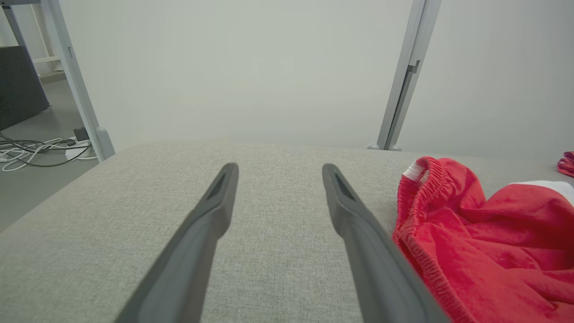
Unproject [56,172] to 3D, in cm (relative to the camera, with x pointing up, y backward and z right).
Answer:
(-7.7, -91.5, -100.7)

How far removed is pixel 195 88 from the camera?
2.207 ft

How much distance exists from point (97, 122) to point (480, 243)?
1.048m

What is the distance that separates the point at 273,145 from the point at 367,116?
38.2 centimetres

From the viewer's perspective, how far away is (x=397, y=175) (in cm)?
33.5

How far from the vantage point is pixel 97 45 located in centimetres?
62.7

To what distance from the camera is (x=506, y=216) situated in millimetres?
215

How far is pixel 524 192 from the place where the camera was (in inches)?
8.37

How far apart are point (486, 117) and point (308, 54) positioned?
57.6 cm

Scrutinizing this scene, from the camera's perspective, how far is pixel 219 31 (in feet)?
1.935

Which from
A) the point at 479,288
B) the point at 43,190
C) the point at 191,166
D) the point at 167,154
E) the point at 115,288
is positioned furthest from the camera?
the point at 43,190

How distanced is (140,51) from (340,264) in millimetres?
758

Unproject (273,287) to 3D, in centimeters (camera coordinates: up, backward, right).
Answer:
(-11.2, -18.4, -1.1)

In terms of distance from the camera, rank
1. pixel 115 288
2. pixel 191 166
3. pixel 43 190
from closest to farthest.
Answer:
pixel 115 288 < pixel 191 166 < pixel 43 190

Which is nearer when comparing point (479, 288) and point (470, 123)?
point (479, 288)

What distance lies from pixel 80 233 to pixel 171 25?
0.578 metres

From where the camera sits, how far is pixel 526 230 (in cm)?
19.9

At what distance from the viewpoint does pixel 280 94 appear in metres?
0.663

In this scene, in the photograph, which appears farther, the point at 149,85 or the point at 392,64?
the point at 149,85

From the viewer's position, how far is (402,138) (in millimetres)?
708

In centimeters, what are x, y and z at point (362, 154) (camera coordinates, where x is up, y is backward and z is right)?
(0.1, -41.0, 14.2)

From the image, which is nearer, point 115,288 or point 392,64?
point 115,288

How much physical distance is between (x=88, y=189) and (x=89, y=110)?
643 mm
